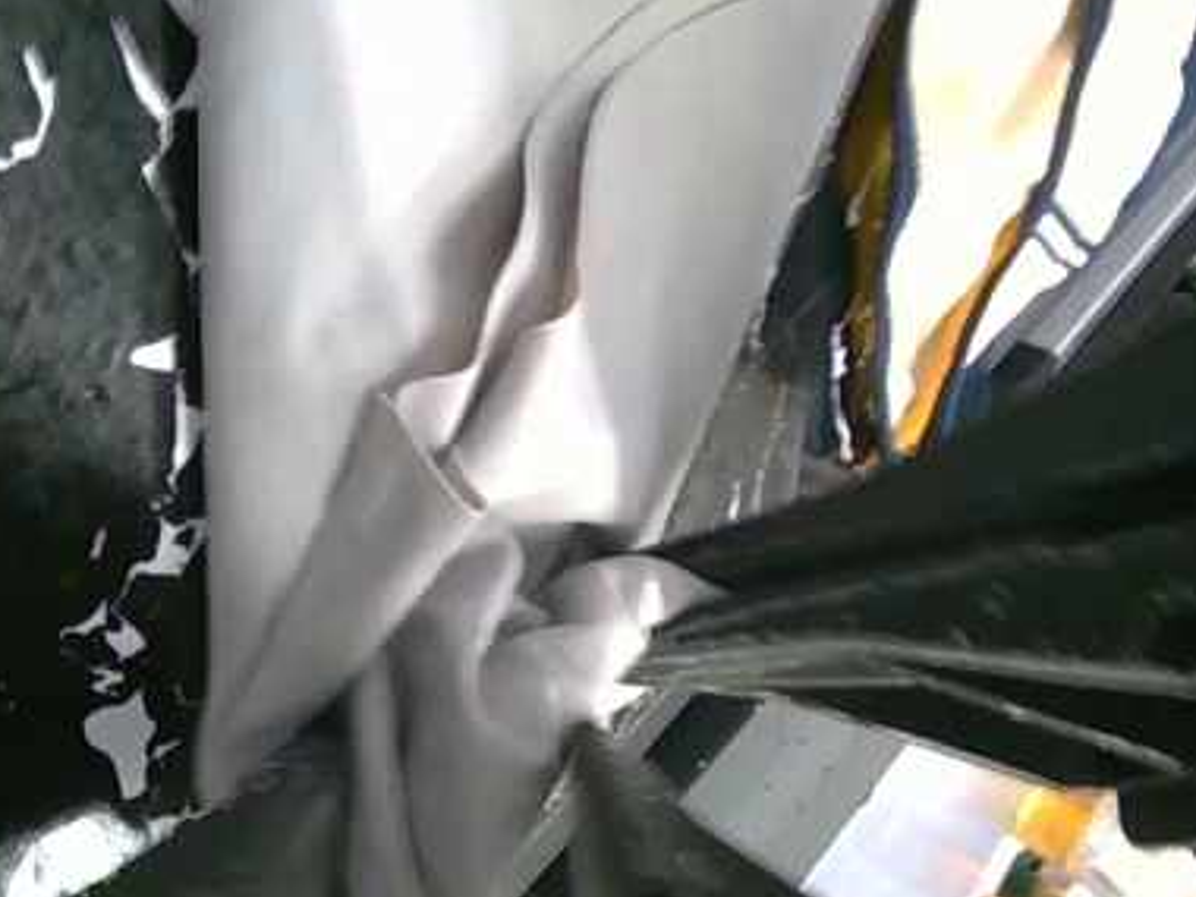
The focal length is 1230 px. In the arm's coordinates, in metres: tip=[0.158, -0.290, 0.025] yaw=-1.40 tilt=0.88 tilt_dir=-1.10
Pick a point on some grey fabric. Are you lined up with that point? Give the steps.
Grey fabric: at (498, 193)
Spot straight below the gripper: (372, 690)
Gap right in the image ~ 0.021 m
Gap up in the image ~ 0.058 m
Image right, in the arm's axes = (cos(yaw), sin(yaw)) = (cos(-1.40), sin(-1.40)) = (0.170, -0.985)
Image up, in the arm's axes = (-sin(yaw), cos(yaw)) = (0.985, 0.170)
Move = gap right * image right + gap up * image up = 0.021 * (0.170, -0.985) + 0.058 * (0.985, 0.170) = (0.061, -0.011) m
Goal = tip + move = (0.158, -0.290) + (0.061, -0.011) = (0.219, -0.301) m
Distance to move = sqrt(0.061**2 + (-0.011)**2) = 0.062 m
Lined up (within 0.02 m)? 0.062 >= 0.02, so no
